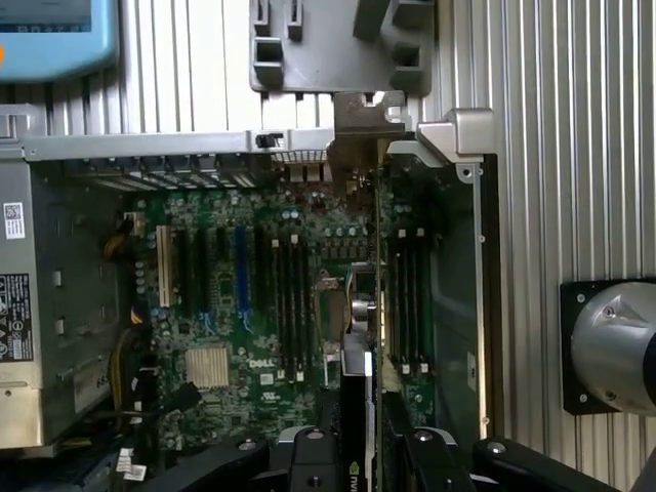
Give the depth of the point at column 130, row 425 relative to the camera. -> approx. 38.2 cm
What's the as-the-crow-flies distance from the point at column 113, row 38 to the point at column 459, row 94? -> approx. 38.1 cm
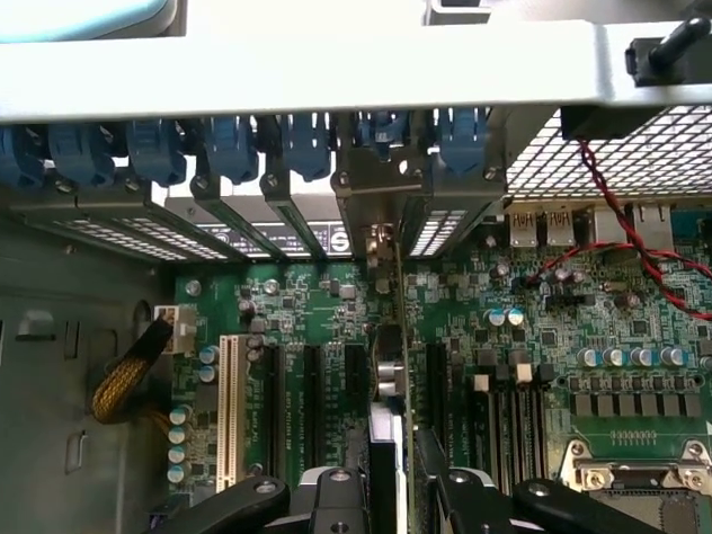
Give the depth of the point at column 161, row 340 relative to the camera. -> approx. 17.9 cm
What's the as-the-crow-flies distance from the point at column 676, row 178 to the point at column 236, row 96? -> approx. 17.4 cm
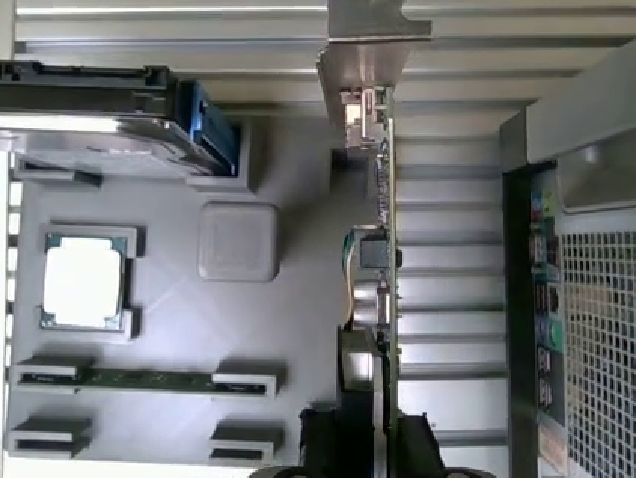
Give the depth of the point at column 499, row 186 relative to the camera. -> approx. 35.9 cm
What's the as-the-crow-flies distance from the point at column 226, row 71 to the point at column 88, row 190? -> approx. 11.1 cm
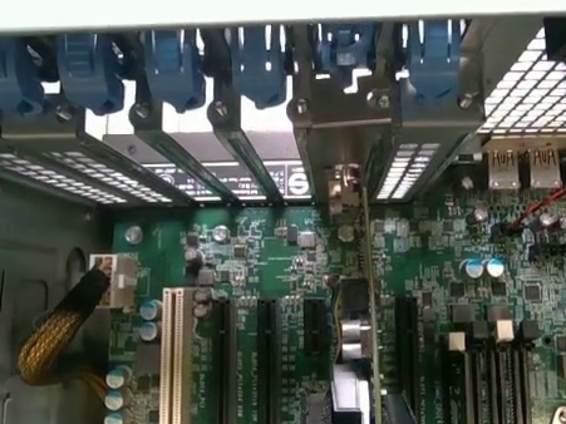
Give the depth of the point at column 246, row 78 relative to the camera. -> approx. 11.5 cm
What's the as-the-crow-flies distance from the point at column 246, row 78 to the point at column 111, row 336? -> approx. 16.1 cm
